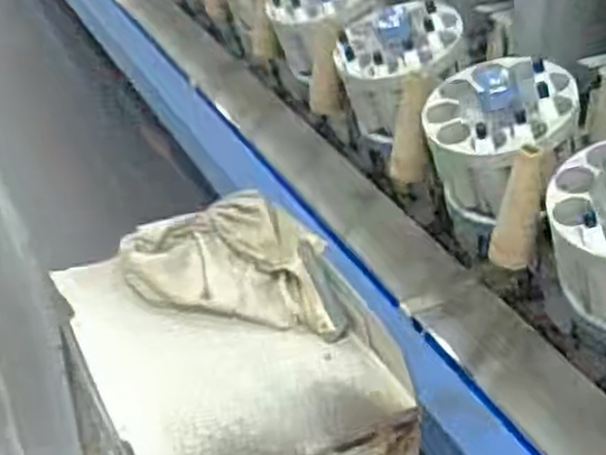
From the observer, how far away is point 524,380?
1.694 metres

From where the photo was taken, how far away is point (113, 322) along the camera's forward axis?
1.308 meters

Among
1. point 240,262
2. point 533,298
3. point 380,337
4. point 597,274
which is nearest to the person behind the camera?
point 597,274

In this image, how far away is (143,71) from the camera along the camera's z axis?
9.323 ft

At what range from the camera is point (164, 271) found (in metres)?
1.381

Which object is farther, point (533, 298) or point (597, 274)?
point (533, 298)

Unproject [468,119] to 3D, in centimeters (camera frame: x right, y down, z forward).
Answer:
(26.2, -17.0, 128.6)

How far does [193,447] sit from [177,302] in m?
0.304

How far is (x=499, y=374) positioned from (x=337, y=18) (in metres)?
0.819

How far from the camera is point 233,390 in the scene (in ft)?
4.015

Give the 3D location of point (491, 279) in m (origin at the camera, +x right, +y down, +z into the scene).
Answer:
(0.404, 0.111, 1.749)

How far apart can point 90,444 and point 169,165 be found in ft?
4.301

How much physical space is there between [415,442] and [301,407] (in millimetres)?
173

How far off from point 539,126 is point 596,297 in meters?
0.291

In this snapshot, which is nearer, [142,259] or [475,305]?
[142,259]

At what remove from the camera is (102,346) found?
127.7 cm

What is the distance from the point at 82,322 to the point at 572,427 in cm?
96.1

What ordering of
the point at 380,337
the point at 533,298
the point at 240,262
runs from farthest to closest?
the point at 533,298, the point at 240,262, the point at 380,337

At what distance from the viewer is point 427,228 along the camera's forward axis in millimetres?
2037

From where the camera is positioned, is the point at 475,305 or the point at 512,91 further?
the point at 475,305

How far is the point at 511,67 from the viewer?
1365 mm

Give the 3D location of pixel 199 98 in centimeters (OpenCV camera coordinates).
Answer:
(-31.8, -40.5, 262.0)

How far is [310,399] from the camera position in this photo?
119.0 centimetres
